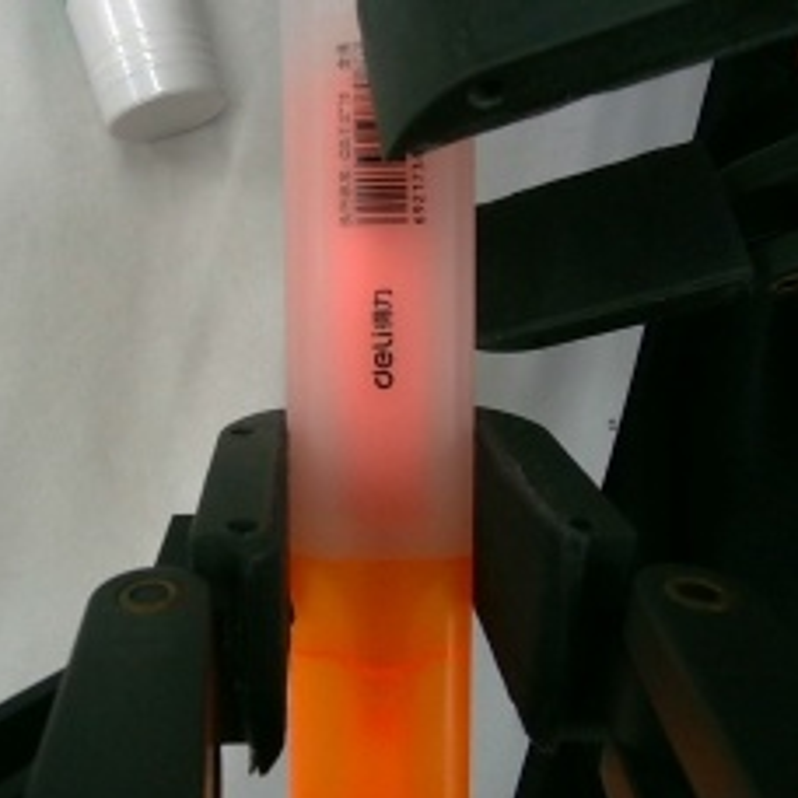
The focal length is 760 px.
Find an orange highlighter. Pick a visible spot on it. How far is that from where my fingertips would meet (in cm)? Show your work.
Where the fingertips would meet: pixel (379, 470), depth: about 11.4 cm
Orange highlighter: pixel (379, 215), depth: about 8.2 cm
Ahead = object depth - fingertip depth = 8.2 - 11.4 = -3.2 cm
Right of the fingertips: about -0.3 cm
Down from the fingertips: about -3.0 cm
Total distance = sqrt(ahead^2 + right^2 + down^2) = sqrt((-3.2)^2 + (-0.3)^2 + (-3.0)^2) = 4.4 cm
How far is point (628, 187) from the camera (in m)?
0.114
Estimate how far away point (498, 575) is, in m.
0.083
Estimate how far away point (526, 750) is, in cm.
19.7
